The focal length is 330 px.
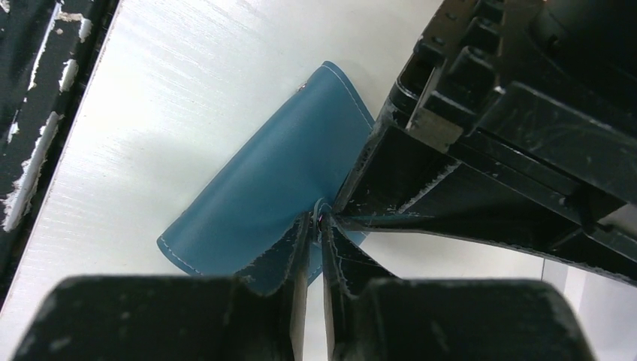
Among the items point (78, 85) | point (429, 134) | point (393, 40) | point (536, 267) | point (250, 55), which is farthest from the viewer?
point (536, 267)

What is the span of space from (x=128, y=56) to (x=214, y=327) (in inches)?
4.83

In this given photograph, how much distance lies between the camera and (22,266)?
0.409ft

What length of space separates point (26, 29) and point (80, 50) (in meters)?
0.015

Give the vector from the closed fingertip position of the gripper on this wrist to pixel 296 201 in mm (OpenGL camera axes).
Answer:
(-9, 7, -11)

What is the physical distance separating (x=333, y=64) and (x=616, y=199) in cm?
11.6

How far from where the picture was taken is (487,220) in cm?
10.9

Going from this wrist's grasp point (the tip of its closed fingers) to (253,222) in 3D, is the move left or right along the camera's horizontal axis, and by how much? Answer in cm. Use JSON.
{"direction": "left", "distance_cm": 2.8}

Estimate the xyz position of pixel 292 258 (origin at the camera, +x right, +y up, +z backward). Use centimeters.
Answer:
(-0.7, -2.1, -9.0)

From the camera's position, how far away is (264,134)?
14.6 cm

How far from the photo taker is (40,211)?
0.400ft

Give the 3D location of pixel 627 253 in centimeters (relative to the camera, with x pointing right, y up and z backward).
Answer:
(6.6, -1.5, -6.8)

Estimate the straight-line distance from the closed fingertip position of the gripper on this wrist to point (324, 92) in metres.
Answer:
0.058

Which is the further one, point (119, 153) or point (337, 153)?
point (337, 153)

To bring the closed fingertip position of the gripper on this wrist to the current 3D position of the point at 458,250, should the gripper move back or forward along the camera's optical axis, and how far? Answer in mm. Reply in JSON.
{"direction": "forward", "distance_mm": 78}

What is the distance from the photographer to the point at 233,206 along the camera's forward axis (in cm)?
14.7

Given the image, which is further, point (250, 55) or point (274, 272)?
point (250, 55)

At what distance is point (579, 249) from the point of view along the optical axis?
89mm

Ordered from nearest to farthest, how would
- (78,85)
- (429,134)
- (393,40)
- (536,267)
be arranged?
1. (429,134)
2. (78,85)
3. (393,40)
4. (536,267)

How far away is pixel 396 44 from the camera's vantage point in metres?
0.161

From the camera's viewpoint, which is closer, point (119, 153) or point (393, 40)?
point (119, 153)

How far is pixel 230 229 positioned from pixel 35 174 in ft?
0.246

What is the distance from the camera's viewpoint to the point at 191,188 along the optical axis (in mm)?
142

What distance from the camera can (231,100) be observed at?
0.138 metres

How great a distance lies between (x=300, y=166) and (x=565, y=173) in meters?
0.105

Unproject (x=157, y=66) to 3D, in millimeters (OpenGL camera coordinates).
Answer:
(-61, 44, -124)

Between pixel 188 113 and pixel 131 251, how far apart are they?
64 millimetres
